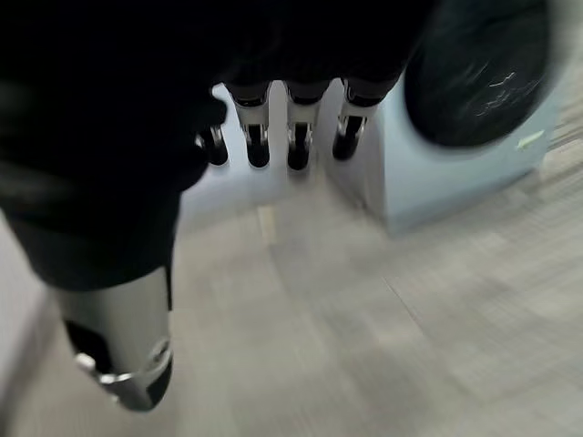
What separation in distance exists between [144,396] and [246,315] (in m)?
0.683

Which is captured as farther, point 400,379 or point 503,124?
point 503,124

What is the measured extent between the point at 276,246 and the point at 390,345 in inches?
17.11

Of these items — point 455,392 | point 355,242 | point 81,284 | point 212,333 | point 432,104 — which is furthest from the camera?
point 355,242

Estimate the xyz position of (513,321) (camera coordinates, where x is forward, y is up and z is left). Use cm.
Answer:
(60.4, -18.8, -49.2)

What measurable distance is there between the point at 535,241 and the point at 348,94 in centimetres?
87.6

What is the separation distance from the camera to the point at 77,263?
0.068 metres

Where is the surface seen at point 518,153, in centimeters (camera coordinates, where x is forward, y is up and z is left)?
(86.6, 23.5, -72.2)

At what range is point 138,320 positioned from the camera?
3.42 inches

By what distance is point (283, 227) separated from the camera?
0.981 metres

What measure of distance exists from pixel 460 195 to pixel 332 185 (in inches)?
16.17

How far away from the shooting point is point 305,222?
971mm

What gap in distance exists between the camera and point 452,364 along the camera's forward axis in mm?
577

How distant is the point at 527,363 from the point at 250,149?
68.9cm

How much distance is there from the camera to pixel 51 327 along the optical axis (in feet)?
2.989

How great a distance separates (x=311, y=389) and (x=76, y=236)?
0.645 meters

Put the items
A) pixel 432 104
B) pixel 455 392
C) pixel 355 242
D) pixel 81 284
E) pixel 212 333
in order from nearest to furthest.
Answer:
pixel 81 284, pixel 455 392, pixel 432 104, pixel 212 333, pixel 355 242

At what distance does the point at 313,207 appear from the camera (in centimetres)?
101.8

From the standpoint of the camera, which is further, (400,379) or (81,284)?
(400,379)

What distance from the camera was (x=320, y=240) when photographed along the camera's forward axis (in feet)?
2.940

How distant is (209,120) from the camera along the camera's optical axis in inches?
2.57

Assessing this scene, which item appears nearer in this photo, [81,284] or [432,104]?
[81,284]

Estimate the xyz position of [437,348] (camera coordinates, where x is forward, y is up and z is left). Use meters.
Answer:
(0.603, -0.243, -0.333)
